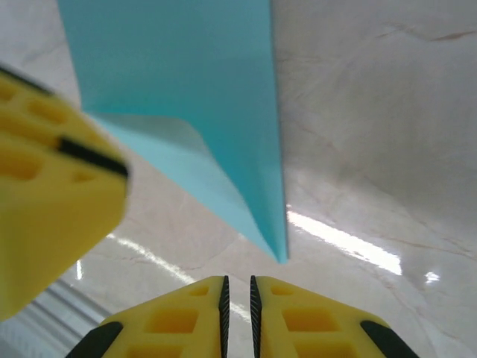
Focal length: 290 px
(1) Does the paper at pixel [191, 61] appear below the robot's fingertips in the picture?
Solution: no
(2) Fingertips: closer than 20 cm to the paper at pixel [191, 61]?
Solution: yes
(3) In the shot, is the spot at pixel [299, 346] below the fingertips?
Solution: yes
